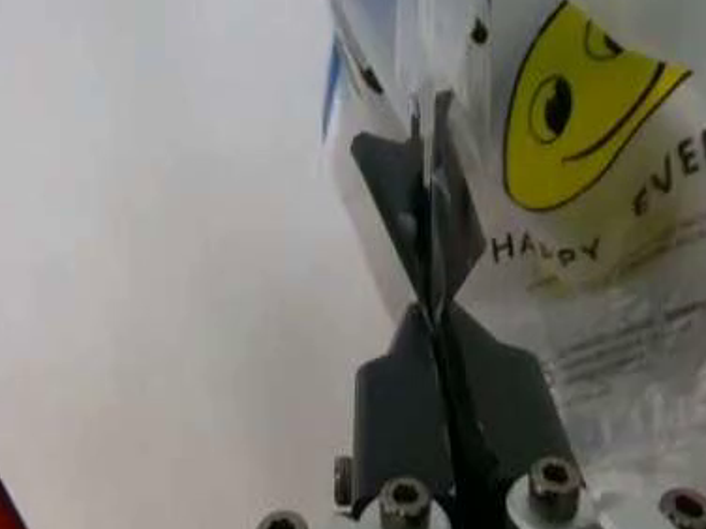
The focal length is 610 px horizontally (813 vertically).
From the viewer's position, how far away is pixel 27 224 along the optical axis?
24.71 inches

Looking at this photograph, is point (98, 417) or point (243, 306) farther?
point (98, 417)

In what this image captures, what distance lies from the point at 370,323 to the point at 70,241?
0.321 m

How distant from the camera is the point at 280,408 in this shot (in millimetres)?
556

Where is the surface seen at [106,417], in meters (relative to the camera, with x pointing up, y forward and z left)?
(-0.127, 0.669, 0.272)

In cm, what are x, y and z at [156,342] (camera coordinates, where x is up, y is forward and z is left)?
(-5.8, 60.0, 19.3)

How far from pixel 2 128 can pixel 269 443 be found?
34.2 cm

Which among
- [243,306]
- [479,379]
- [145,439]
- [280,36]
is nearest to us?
[479,379]

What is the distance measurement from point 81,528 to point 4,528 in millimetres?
162

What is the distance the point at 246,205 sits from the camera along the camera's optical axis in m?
0.508

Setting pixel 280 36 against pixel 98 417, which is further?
pixel 98 417

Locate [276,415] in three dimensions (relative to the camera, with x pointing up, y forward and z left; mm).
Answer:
(-106, 562, 71)

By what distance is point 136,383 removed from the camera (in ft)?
2.074

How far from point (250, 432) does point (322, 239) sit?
18.3 cm

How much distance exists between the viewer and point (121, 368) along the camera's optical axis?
25.01 inches

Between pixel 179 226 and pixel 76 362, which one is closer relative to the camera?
pixel 179 226

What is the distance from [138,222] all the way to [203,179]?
8.8cm

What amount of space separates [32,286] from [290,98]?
367 mm

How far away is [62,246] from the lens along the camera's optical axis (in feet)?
2.019

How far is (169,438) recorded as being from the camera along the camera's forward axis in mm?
635

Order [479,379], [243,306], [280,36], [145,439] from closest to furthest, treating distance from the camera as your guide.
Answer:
1. [479,379]
2. [280,36]
3. [243,306]
4. [145,439]

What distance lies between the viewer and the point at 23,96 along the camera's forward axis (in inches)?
22.72

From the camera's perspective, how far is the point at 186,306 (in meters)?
0.569
